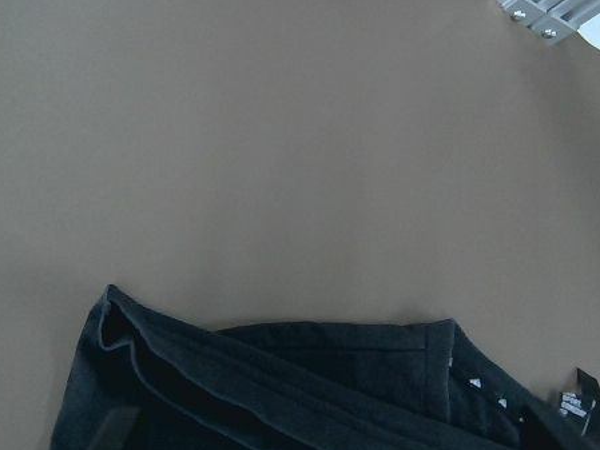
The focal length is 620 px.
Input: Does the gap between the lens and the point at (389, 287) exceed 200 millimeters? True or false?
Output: True
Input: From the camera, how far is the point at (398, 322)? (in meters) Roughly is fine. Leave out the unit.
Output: 0.35
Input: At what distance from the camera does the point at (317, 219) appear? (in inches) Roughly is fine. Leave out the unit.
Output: 14
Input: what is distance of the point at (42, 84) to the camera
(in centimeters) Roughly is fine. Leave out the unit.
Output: 30
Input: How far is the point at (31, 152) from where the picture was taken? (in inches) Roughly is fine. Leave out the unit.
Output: 11
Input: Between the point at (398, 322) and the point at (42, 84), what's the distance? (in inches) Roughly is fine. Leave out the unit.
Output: 9
